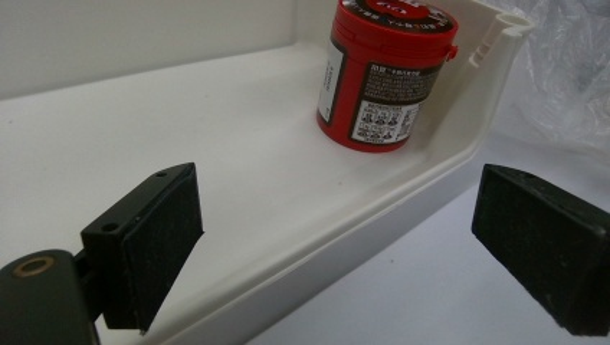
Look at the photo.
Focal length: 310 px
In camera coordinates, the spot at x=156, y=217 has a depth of 2.8 in.
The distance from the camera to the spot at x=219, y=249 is 5.4 in.
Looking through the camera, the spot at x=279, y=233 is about 5.8 in away.
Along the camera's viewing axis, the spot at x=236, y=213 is 6.0 in out.
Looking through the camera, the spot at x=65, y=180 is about 5.9 in away.
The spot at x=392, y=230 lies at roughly 6.2 in from the camera.
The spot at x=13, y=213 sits 5.3 in from the camera.
